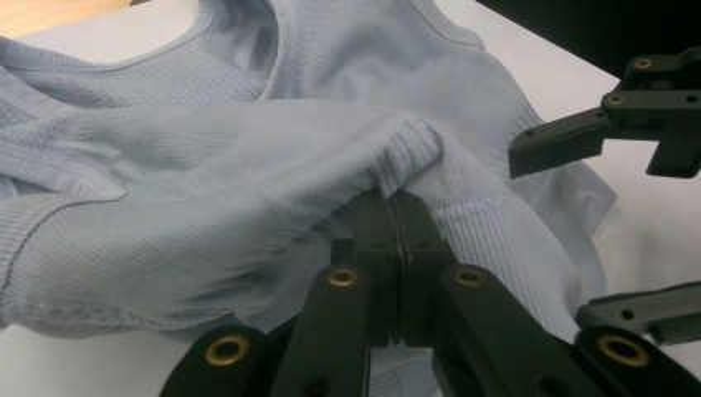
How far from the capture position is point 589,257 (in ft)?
0.69

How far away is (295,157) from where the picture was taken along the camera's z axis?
0.12 m

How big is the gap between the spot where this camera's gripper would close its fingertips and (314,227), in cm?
2.2

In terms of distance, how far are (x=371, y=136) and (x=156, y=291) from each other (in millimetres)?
73

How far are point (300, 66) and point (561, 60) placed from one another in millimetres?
271

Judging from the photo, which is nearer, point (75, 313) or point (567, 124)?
point (75, 313)

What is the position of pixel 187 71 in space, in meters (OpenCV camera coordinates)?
(-0.104, -0.081, 0.227)

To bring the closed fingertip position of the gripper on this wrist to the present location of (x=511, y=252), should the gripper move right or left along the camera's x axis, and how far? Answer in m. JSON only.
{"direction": "right", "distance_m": 0.036}

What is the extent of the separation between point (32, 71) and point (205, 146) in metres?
0.15

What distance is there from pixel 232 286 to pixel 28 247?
2.18 inches

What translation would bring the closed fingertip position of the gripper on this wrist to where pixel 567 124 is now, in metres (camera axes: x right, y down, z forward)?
(0.090, -0.041, 0.049)

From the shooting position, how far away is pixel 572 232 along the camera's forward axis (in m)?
0.22

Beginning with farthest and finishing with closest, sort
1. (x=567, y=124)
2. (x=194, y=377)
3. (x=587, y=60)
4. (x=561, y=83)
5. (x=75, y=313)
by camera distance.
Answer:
1. (x=587, y=60)
2. (x=561, y=83)
3. (x=567, y=124)
4. (x=75, y=313)
5. (x=194, y=377)

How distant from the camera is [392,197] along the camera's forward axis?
0.11 m

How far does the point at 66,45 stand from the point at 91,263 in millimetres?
205

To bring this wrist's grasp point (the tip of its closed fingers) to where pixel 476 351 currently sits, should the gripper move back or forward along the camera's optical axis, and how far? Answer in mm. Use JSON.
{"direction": "back", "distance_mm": 58}

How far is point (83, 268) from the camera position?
0.09 meters

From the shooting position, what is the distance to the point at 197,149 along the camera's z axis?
0.14 meters

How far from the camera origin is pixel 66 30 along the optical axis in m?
0.23

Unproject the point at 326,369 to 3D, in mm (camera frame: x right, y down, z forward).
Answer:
(-3, 24, 51)

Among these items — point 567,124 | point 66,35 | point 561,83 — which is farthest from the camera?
point 561,83

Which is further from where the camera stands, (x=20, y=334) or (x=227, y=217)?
(x=20, y=334)

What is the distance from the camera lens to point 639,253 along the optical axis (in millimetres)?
229

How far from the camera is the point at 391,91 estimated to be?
0.754 feet

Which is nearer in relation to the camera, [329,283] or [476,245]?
[329,283]

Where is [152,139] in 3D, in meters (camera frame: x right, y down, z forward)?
(-0.089, -0.027, 0.160)

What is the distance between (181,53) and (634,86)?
25.9 cm
